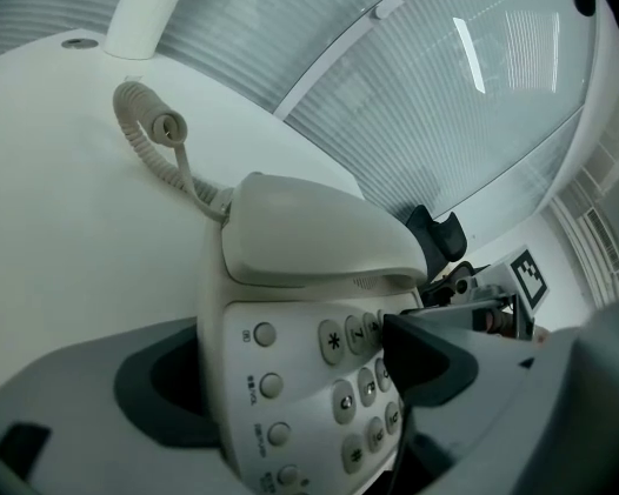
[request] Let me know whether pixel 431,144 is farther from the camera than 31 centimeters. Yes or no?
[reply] Yes.
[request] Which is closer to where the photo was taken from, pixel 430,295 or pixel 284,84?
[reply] Pixel 284,84.
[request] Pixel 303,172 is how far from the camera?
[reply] 30.2 centimeters.
